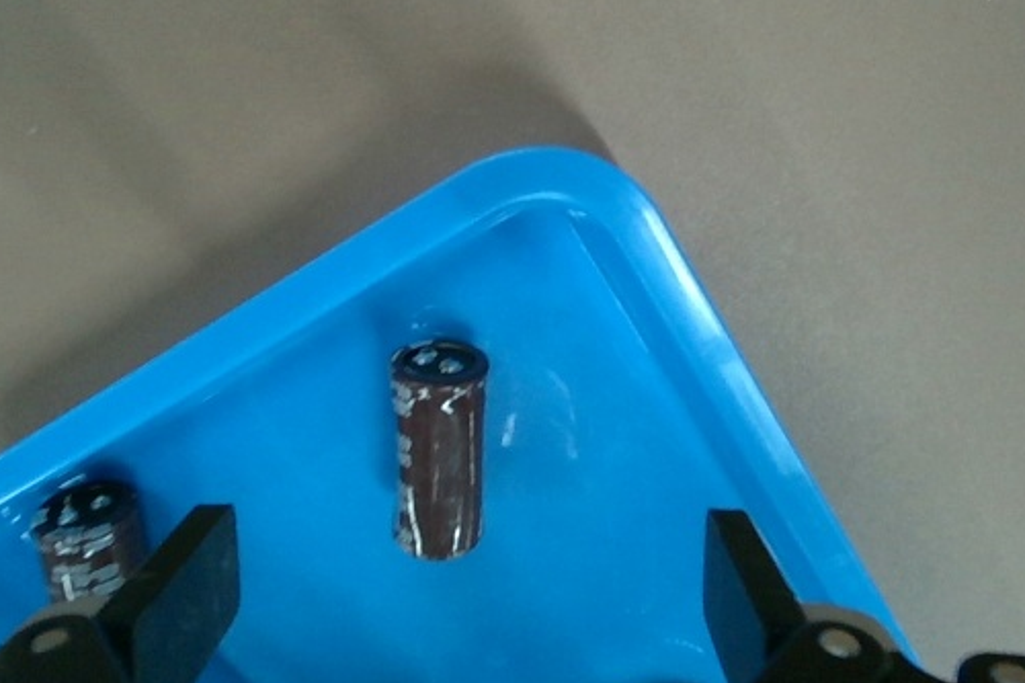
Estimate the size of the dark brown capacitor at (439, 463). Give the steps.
True size ≈ 6.5 cm
Edge pixels: (439, 341), (439, 558)
Size in pixels = 558 - 341 = 217 px
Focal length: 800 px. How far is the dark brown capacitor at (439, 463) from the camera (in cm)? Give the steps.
Distance from the camera = focal length * true size / size in pixels = 800 * 6.5 / 217 = 24.0 cm
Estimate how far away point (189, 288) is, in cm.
24.4
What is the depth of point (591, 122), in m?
0.230
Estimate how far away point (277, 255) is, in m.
0.241
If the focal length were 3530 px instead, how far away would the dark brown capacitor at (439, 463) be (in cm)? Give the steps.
Distance from the camera = focal length * true size / size in pixels = 3530 * 6.5 / 217 = 105.7 cm
